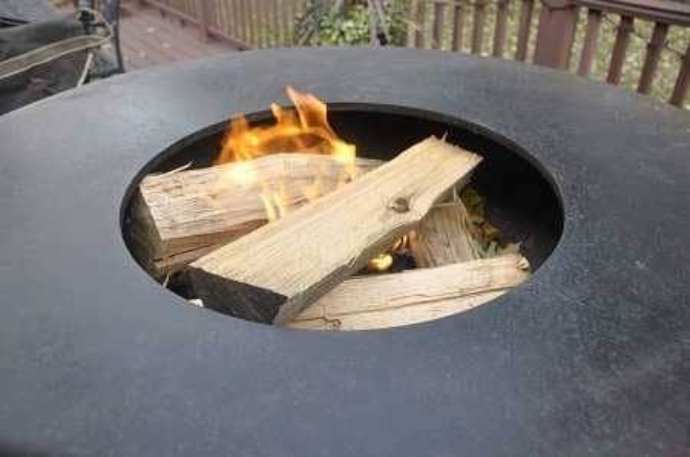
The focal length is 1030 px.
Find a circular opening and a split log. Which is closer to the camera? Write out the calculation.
Circular opening: pixel (387, 138), depth ≈ 132.7 cm
Split log: pixel (327, 236), depth ≈ 104.6 cm
Depths: 104.6 < 132.7
Closer: split log
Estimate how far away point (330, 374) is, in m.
0.86
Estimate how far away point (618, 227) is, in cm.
98.8
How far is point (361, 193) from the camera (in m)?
1.11
